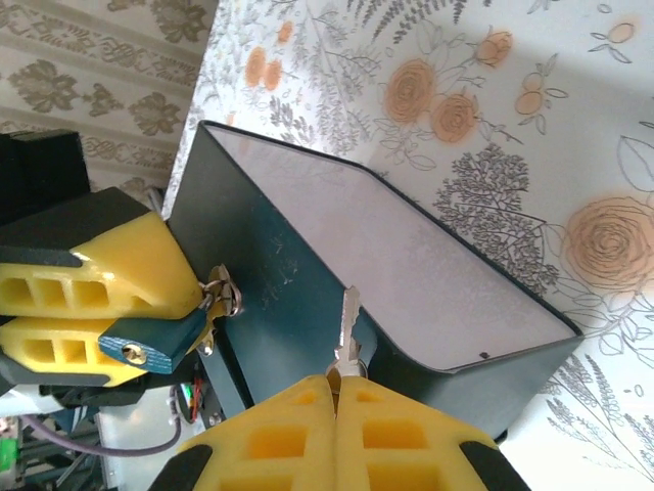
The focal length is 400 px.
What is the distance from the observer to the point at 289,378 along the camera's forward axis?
133 mm

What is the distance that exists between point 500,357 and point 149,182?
659 millimetres

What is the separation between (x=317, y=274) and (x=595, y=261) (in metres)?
0.129

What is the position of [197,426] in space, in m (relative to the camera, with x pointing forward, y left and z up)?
(0.482, 0.160, -0.220)

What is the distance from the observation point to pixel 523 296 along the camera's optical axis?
7.13 inches

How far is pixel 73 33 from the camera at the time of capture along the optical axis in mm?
494

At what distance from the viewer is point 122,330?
132 millimetres

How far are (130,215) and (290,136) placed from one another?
22.5cm

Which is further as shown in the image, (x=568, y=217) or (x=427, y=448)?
(x=568, y=217)

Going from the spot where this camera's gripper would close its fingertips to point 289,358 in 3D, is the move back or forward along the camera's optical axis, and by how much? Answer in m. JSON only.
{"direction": "forward", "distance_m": 0.039}

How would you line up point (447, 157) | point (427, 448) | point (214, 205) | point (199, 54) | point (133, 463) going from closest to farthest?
point (427, 448), point (214, 205), point (447, 157), point (199, 54), point (133, 463)

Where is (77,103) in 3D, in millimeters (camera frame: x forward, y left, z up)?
(542, 346, 193)

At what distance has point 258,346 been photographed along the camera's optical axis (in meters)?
0.148

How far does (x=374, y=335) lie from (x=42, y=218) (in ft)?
0.408

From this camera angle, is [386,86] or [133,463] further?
[133,463]

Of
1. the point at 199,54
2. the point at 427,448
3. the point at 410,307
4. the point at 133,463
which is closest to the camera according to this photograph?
the point at 427,448

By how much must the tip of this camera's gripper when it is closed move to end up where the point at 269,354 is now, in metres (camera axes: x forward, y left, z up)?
(0.048, 0.022, -0.003)

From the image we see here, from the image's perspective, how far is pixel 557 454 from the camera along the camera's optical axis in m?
0.179

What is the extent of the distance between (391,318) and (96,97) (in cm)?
59.7

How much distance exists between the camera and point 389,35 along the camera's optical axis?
268 millimetres

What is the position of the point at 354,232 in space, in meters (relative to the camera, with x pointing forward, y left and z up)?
(0.157, -0.010, 0.005)

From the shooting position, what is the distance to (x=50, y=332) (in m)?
0.136

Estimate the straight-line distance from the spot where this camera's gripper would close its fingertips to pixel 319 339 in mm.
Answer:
28

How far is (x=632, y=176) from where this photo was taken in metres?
0.162

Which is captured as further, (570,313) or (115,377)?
(570,313)

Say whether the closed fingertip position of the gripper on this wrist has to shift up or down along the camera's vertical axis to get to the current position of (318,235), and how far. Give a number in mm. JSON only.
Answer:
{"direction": "up", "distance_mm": 39}

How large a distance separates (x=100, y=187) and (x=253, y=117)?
36.2cm
